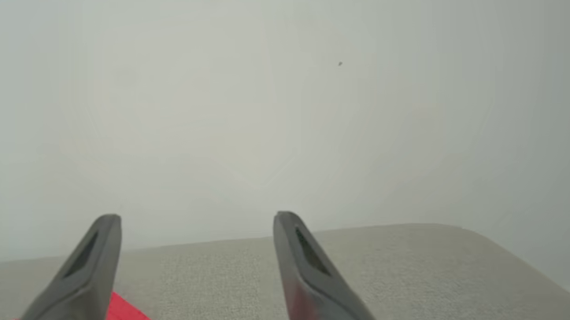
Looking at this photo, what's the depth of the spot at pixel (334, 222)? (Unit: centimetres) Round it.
about 69 centimetres

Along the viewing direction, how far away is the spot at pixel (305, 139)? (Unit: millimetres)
about 653 millimetres

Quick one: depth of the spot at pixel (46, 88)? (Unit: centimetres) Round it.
about 57 centimetres

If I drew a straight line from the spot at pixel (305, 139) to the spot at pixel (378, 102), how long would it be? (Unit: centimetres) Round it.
about 12 centimetres

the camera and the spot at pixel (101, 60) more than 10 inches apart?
yes

